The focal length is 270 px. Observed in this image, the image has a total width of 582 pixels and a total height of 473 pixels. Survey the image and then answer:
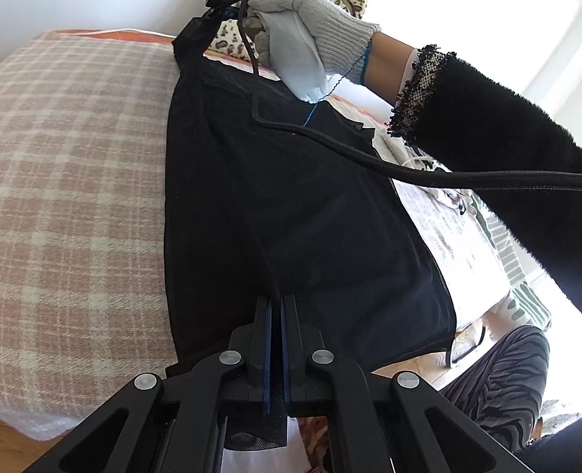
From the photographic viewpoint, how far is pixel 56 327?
0.11 meters

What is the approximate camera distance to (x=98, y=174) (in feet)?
0.58

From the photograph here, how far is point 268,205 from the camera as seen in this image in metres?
0.25

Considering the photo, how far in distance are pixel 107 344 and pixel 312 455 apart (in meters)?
0.52

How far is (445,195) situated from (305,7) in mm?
498

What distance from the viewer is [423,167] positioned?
1.642ft

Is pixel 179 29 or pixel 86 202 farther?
pixel 179 29

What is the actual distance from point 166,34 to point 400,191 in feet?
2.11

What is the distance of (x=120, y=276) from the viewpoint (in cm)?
14.6

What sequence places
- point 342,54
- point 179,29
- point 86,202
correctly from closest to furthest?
point 86,202, point 342,54, point 179,29

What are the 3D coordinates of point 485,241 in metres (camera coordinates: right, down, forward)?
(0.551, 0.016, 0.631)

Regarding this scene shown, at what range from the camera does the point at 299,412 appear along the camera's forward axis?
2.51 inches

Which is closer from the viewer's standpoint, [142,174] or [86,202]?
[86,202]

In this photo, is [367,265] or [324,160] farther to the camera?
[324,160]

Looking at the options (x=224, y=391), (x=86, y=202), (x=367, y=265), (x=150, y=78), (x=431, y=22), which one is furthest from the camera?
(x=431, y=22)

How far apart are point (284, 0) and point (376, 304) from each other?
0.29m

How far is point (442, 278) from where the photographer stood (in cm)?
32.8

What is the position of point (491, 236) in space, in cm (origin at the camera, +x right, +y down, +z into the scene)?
(64.6, 0.2, 70.5)

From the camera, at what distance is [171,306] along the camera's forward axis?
149 mm

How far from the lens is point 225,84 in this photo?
1.193 feet

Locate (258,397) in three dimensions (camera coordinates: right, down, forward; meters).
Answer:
(-0.008, 0.043, 0.064)

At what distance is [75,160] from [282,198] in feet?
0.64

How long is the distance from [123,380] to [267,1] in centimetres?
31.4
